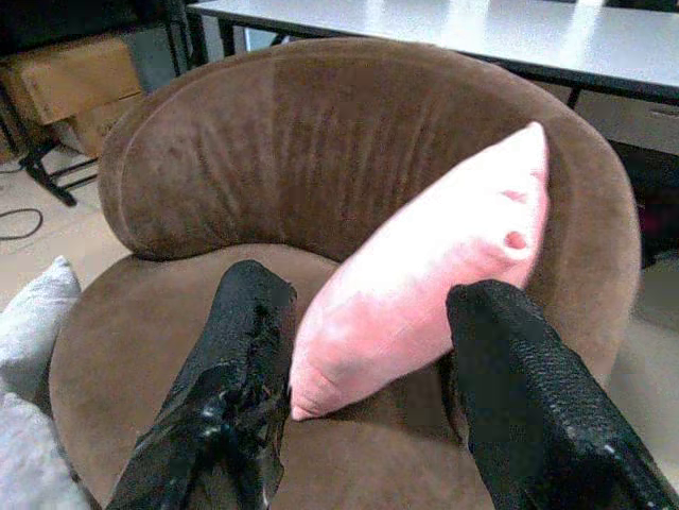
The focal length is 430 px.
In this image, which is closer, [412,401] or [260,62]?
[412,401]

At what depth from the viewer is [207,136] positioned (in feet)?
2.533

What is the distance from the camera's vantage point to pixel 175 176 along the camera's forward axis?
76.7 centimetres

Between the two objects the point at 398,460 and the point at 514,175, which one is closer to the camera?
the point at 514,175

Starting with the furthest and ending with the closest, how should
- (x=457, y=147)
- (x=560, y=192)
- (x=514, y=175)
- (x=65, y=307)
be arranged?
(x=65, y=307), (x=457, y=147), (x=560, y=192), (x=514, y=175)

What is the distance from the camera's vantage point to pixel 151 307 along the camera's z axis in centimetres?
70.5

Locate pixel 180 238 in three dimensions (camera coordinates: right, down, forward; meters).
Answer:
(-0.307, -0.023, 0.814)

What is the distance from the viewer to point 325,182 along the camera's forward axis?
2.540ft

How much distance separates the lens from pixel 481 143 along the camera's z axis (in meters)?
0.622

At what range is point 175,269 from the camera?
802 millimetres

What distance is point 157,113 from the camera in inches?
29.41

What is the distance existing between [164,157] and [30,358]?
0.384 m

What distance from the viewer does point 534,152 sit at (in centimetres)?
46.2

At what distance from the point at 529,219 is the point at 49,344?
29.67 inches

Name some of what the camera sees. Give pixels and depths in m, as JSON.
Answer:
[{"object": "pink pillow", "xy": [423, 276], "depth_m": 0.388}]

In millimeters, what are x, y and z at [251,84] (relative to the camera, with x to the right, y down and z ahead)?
(-166, -300, 779)

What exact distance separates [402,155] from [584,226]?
0.301 metres

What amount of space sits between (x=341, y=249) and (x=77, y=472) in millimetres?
508
